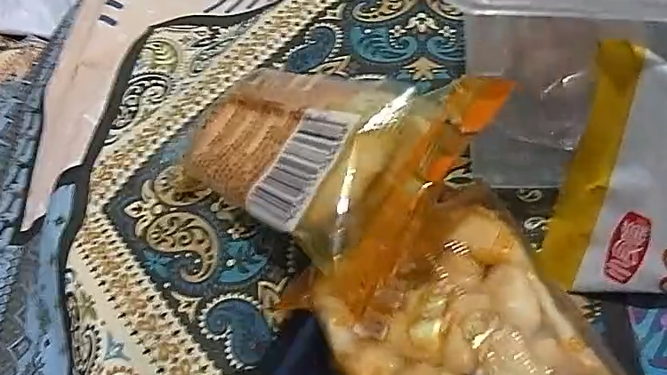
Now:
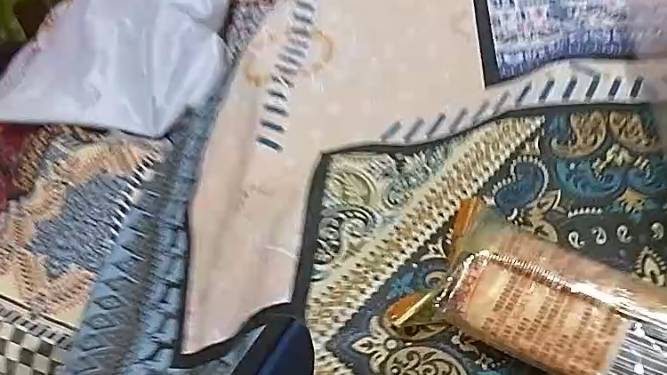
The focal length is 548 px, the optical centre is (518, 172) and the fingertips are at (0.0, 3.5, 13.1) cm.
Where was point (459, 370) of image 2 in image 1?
[212, 238]
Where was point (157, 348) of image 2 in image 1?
[3, 227]
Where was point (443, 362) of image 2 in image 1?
[199, 229]
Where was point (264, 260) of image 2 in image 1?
[76, 129]
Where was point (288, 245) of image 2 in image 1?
[94, 112]
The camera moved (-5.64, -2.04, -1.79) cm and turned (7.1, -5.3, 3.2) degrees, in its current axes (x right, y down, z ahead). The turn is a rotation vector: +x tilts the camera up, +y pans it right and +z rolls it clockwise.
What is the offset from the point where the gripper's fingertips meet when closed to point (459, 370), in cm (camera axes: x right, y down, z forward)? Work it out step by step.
Same point in image 1: (212, 238)
Lens distortion: too large to triangulate
Depth by eye: about 16.3 cm
Right of the camera: about -1.9 cm
Down from the camera: about 6.2 cm
Offset = (right, down, depth) - fingertips = (-1.9, 6.2, 16.3) - (0.0, 3.5, 13.1) = (-1.9, 2.7, 3.2) cm
Between the fingers? no
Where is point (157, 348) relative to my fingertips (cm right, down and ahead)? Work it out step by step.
Same point in image 1: (3, 227)
Lens distortion: too large to triangulate
Depth by eye: about 20.2 cm
Right of the camera: about -16.6 cm
Down from the camera: about 8.1 cm
Offset = (right, down, depth) - fingertips = (-16.6, 8.1, 20.2) - (0.0, 3.5, 13.1) = (-16.6, 4.6, 7.1) cm
Between the fingers? no
